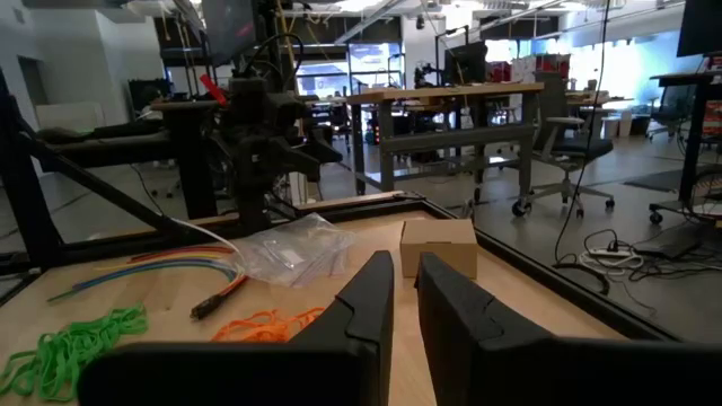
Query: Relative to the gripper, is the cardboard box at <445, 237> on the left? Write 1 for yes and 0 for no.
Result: 0
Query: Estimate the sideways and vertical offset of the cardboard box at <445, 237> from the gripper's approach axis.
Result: right 102mm / down 169mm
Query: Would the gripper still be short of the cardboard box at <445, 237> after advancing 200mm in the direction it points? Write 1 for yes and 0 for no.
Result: 1
